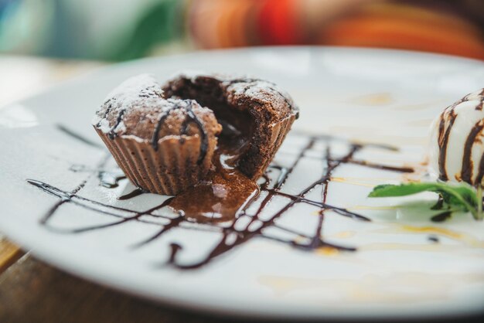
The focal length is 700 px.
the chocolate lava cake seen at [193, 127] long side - 7.5 cm
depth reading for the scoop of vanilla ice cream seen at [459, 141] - 27.6 cm
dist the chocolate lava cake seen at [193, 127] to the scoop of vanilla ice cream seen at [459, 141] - 10.5 cm
